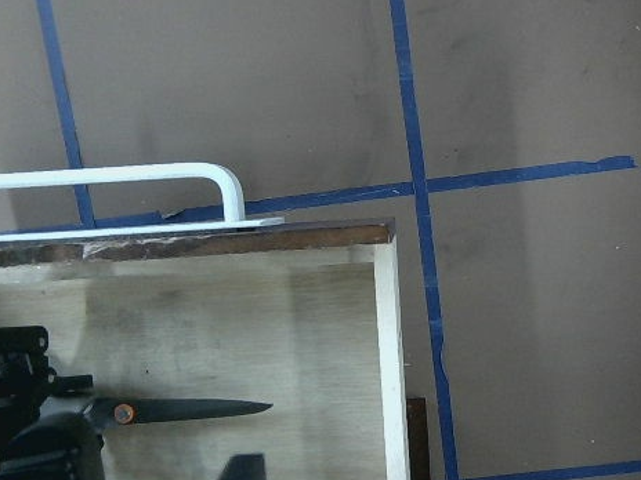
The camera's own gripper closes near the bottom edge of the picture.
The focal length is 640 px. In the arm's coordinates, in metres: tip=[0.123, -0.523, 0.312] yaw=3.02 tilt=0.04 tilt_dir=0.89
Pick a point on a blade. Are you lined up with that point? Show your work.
Blade: pixel (107, 411)
Spot straight below the gripper: (435, 254)
Offset right in the image: about -0.185 m
Offset up in the image: about -0.064 m
Image right, in the arm's axes = (cos(yaw), sin(yaw)) = (cos(3.02), sin(3.02)) = (-0.993, 0.121)
Image up, in the arm's axes = (-sin(yaw), cos(yaw)) = (-0.121, -0.993)
Move = offset right * image right + offset up * image up = -0.185 * (-0.993, 0.121) + (-0.064) * (-0.121, -0.993) = (0.191, 0.041) m
Target = tip + move = (0.123, -0.523) + (0.191, 0.041) = (0.314, -0.482) m
Length of the move = sqrt(0.191^2 + 0.041^2) = 0.195 m
Lined up (within 0.02 m)? 0.195 >= 0.02, so no
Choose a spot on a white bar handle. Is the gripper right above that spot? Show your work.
White bar handle: pixel (174, 170)
Spot straight below the gripper: (435, 254)
Offset right in the image: about -0.130 m
Offset up in the image: about 0.070 m
Image right, in the arm's axes = (cos(yaw), sin(yaw)) = (cos(3.02), sin(3.02)) = (-0.993, 0.121)
Image up, in the arm's axes = (-sin(yaw), cos(yaw)) = (-0.121, -0.993)
Move = offset right * image right + offset up * image up = -0.130 * (-0.993, 0.121) + 0.070 * (-0.121, -0.993) = (0.121, -0.085) m
Target = tip + move = (0.123, -0.523) + (0.121, -0.085) = (0.244, -0.608) m
Length of the move = sqrt(0.121^2 + (-0.085)^2) = 0.148 m
Lined up (within 0.02 m)? 0.148 >= 0.02, so no
